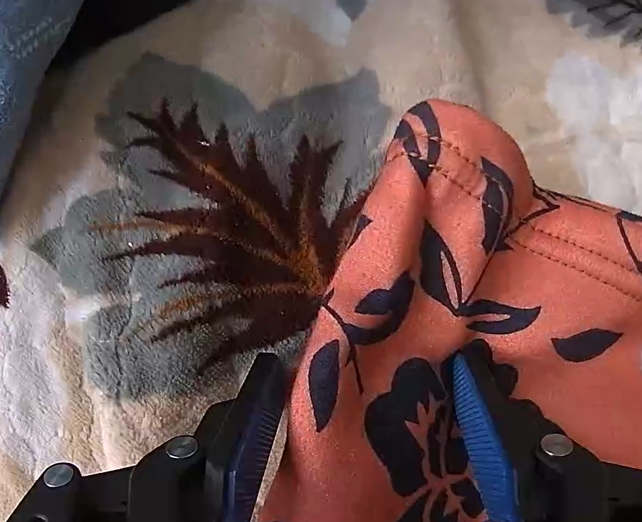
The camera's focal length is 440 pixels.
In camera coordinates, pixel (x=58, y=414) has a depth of 134 mm.
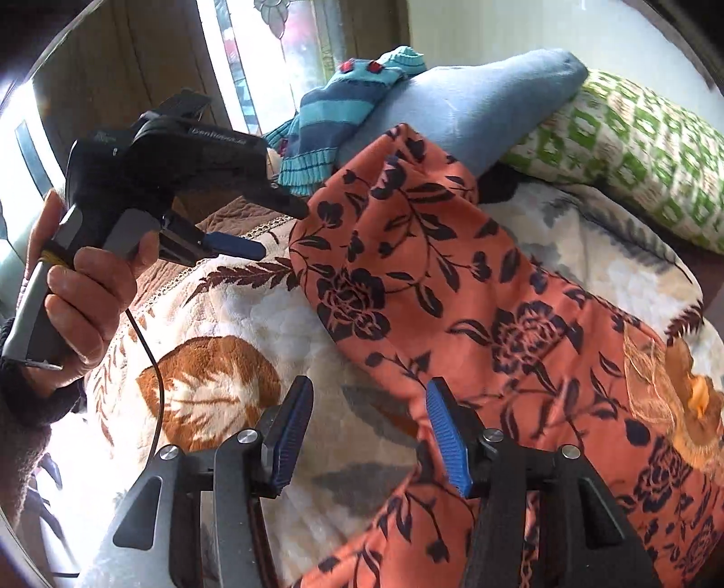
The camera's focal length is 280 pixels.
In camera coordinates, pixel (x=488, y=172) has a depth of 282 mm.
